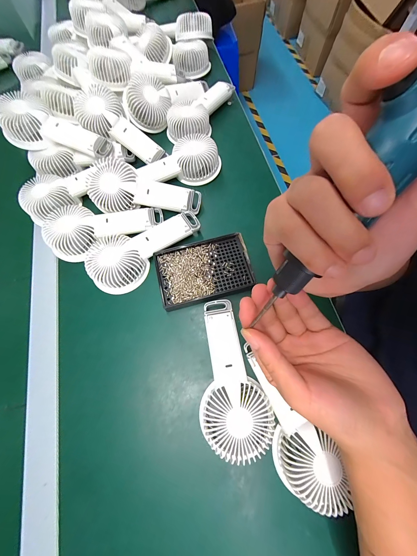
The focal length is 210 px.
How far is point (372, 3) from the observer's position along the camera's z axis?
1077 millimetres

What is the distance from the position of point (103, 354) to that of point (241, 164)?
41.5 cm

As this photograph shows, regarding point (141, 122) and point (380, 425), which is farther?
point (141, 122)

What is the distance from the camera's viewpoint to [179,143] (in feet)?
1.195

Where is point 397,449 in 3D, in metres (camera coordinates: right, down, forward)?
(0.133, 0.120, 0.148)

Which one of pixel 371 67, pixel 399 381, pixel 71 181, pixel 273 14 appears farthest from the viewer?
pixel 273 14

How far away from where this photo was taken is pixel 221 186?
1.298 feet

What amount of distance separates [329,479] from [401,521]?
0.246 ft

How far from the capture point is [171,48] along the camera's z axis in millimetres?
454

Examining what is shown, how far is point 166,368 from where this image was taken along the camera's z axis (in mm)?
287

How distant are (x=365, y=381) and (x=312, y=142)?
0.580ft

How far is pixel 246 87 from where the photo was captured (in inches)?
55.52

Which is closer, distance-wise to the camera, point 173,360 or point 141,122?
point 173,360

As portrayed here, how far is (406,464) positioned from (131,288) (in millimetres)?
325

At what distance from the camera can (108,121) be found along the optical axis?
0.366 meters

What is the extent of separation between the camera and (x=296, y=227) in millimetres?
116

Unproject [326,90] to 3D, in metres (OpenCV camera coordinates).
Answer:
(0.754, -1.205, 1.350)

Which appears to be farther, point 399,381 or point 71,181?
point 71,181

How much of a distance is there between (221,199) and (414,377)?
0.387 meters

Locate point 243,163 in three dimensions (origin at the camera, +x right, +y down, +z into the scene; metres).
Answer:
(0.069, -0.229, 0.421)

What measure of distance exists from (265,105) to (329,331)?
1.814 metres

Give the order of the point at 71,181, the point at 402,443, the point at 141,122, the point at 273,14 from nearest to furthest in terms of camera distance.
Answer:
the point at 402,443
the point at 71,181
the point at 141,122
the point at 273,14

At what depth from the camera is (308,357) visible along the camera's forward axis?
0.630 ft
